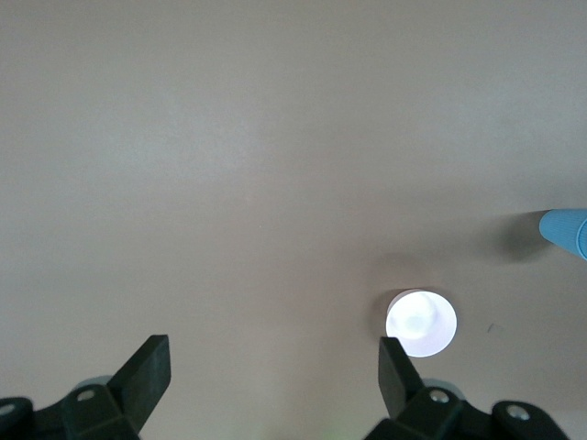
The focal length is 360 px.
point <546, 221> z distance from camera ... 0.583 m
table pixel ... <275, 377>
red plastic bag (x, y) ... not in view
